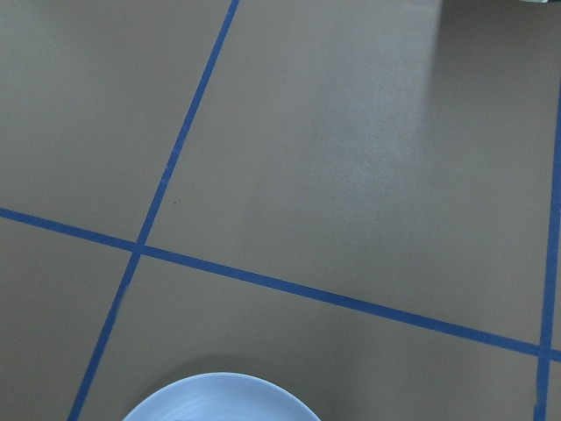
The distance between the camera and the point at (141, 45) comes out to 20 in.
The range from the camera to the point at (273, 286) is 16 in.
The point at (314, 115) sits 18 in from the camera.
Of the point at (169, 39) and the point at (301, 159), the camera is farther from the point at (169, 39).
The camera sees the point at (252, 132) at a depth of 18 in.
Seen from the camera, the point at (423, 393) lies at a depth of 14 in.
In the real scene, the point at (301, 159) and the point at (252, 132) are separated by 3 in, point to point.
